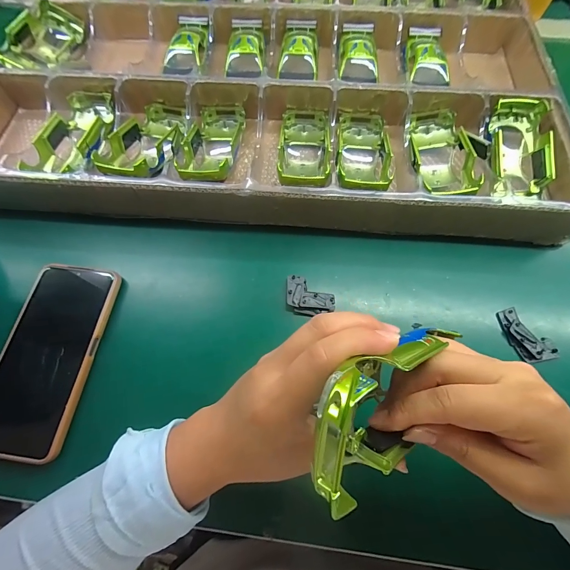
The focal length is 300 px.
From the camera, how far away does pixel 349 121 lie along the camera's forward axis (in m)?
0.351

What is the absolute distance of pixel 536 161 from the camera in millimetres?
309

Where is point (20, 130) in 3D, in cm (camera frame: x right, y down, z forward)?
(-32.7, -19.1, 36.5)

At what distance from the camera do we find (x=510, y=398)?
130 mm

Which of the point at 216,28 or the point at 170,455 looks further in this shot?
the point at 216,28

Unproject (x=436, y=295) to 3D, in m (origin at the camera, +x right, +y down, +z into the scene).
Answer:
(0.148, 0.010, 0.288)

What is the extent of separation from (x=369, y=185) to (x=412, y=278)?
101 mm

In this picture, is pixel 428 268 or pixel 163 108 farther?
pixel 163 108

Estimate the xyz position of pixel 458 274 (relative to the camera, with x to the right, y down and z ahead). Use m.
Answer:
(0.173, -0.011, 0.295)

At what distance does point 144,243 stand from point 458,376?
301 millimetres

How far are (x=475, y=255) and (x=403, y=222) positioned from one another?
3.30 inches

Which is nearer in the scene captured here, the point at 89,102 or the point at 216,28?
the point at 89,102

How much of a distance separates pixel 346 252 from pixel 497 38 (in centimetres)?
37.6

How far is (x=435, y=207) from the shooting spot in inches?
10.63

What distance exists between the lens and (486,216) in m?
0.275

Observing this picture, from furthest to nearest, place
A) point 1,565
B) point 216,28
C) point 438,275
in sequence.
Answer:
point 216,28 → point 438,275 → point 1,565

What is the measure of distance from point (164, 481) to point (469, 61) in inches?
23.74

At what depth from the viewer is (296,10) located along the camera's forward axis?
1.238 ft

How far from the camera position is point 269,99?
332 mm

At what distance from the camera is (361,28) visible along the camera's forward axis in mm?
382

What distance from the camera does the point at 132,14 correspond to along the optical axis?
401mm

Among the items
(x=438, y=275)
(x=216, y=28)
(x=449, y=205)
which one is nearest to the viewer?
(x=449, y=205)

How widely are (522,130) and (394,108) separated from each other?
0.460ft
